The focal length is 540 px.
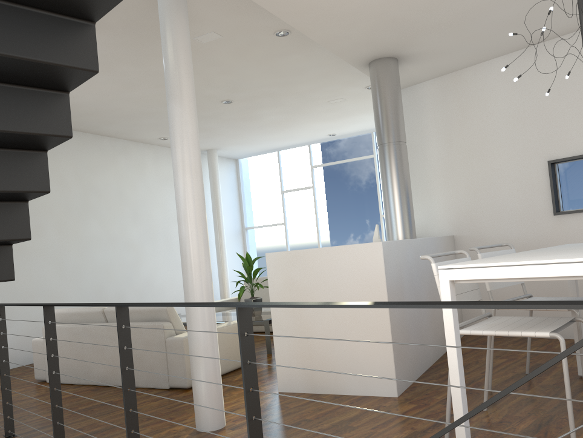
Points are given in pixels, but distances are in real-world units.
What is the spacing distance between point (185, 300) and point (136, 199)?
14.1 feet

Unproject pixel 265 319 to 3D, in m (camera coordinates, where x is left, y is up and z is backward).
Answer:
(0.22, -0.86, -4.55)

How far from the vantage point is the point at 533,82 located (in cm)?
406

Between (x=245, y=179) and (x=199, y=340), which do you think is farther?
(x=245, y=179)

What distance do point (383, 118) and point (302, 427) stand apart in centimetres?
235

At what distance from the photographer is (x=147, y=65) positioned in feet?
14.0

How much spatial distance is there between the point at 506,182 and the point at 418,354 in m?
1.72

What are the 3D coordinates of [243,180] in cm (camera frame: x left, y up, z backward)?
(78, 62, -869)

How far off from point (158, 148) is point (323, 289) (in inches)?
185

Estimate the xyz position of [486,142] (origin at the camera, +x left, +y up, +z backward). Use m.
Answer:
(-1.57, 0.61, -4.32)

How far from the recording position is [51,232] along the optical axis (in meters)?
5.57

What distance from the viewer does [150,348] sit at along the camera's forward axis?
3.63 m

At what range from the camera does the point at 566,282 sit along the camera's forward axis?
3.91 m

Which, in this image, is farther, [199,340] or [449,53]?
[449,53]

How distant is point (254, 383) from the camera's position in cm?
144

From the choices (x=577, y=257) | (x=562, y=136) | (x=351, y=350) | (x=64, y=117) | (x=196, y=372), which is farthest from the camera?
(x=562, y=136)

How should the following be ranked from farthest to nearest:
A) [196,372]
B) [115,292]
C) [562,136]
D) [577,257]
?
[115,292] → [562,136] → [196,372] → [577,257]

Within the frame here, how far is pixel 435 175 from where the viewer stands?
15.3ft

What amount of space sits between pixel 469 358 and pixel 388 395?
39.0 inches

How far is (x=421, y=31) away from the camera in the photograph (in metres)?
3.58

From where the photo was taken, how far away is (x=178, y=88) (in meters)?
2.70

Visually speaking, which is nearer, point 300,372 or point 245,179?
point 300,372

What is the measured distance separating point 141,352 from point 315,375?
1.31 metres
